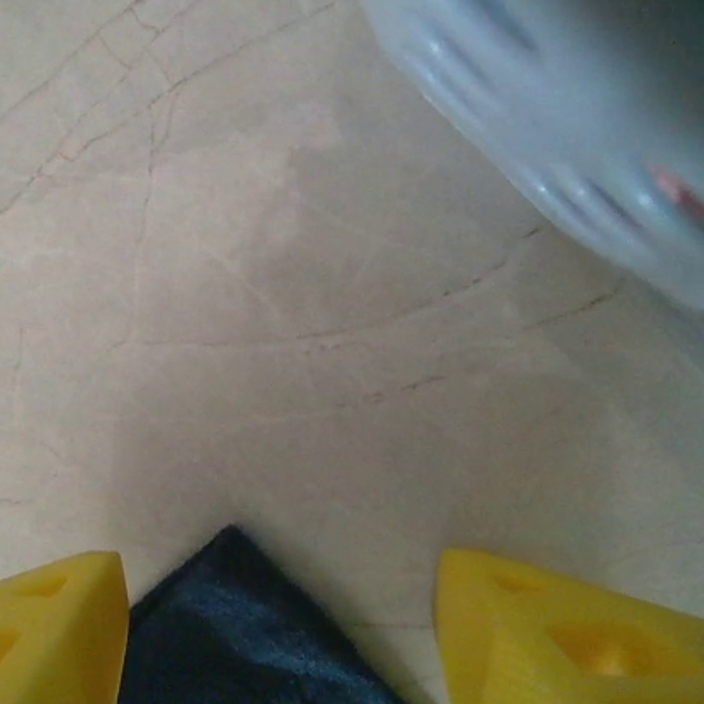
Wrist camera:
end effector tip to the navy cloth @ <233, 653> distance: 0.017 m
